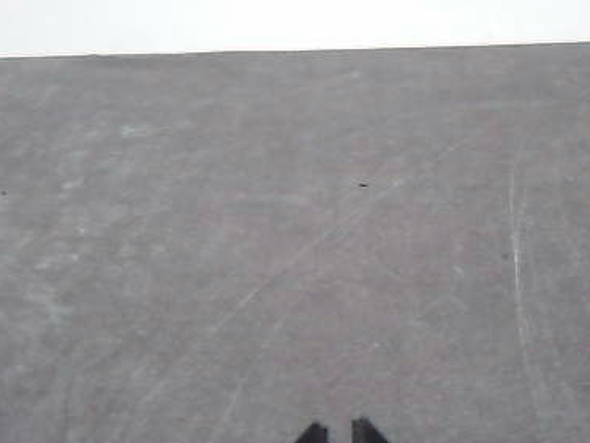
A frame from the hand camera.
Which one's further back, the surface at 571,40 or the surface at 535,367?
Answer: the surface at 571,40
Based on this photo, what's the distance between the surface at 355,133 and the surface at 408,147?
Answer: 1.8 inches
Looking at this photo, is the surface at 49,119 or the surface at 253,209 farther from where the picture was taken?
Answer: the surface at 49,119
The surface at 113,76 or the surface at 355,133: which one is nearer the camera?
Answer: the surface at 355,133
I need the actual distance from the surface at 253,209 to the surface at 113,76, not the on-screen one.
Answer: 11.3 inches
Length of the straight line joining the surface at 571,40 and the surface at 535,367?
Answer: 18.9 inches
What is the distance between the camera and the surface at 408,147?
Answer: 19.6 inches
